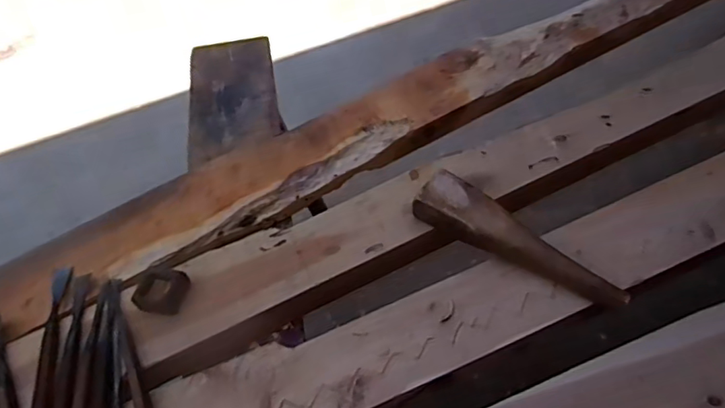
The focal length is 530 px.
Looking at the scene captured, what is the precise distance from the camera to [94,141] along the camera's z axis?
1.690m

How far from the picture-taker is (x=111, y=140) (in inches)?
67.10

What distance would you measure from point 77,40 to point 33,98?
320 millimetres

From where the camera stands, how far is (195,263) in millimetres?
695

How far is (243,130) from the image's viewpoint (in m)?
0.919

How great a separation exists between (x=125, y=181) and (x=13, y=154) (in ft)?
0.970

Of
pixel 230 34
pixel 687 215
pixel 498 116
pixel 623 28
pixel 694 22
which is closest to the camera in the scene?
pixel 687 215

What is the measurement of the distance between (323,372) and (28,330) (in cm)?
36.8

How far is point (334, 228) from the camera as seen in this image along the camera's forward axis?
0.705m

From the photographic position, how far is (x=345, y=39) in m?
2.027

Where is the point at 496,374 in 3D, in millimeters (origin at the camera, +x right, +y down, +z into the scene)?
(307, 388, 1182)

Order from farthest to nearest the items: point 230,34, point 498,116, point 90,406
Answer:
point 230,34
point 498,116
point 90,406

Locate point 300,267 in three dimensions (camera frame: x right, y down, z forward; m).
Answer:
(-0.075, 0.080, 0.674)

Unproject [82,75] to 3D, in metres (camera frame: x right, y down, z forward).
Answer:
(-1.012, -0.469, 2.054)

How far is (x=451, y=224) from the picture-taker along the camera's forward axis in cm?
65.8

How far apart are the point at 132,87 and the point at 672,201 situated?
1899 millimetres

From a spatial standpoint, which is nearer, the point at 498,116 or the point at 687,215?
the point at 687,215

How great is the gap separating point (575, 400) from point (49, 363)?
1.912 ft

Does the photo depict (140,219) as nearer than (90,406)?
No

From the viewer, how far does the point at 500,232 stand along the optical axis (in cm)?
63.9

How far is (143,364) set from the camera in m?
0.622

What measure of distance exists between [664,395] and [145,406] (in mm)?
555

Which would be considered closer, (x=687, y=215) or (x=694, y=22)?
(x=687, y=215)
